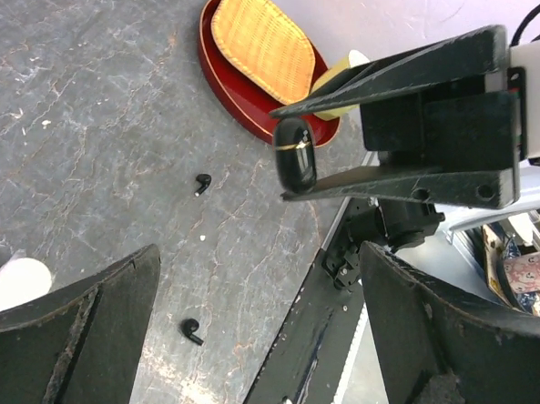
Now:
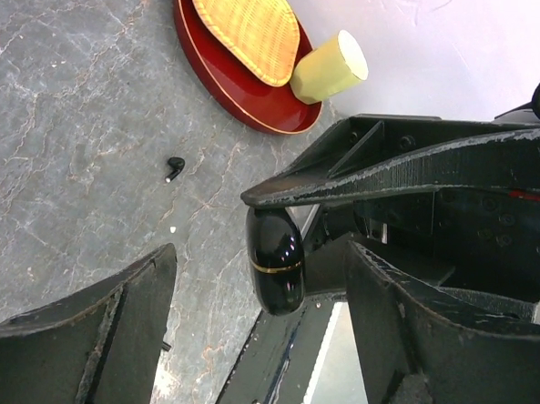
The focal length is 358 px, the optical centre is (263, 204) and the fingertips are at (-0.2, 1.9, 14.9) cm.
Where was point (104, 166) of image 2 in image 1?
[141, 184]
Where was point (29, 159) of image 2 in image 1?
[81, 180]
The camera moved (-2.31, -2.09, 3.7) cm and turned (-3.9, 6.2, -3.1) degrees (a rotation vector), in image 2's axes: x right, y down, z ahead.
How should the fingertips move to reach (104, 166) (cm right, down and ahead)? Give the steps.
Match in image 1: (141, 184)
Lens distortion: small
Without the rotation = (141, 184) rotated by (3.9, -6.2, 3.1) degrees = (97, 150)
Disparity in y = 150 - 166 = -16 px
Pixels from centre = 150 - 204 = -54 px
Depth = (focal length · move down - pixels from centre · move ahead) / disparity = (358 · (-2.09) - (-54) · 3.7) / (-16) = (-748.22 - (-199.8)) / (-16) = -548.42 / (-16) = 34.3 cm
Right of the camera = (x - centre x) · depth / focal length = (104 - 263) · 34.3 / 358 = -15.2 cm
Down from the camera = (y - centre y) · depth / focal length = (166 - 204) · 34.3 / 358 = -3.6 cm
Offset = (right, down, depth) - fingertips = (-15.2, -3.6, 34.3) - (-0.2, 1.9, 14.9) = (-15.0, -5.5, 19.4) cm
Would the fingertips close on that exact spot? no
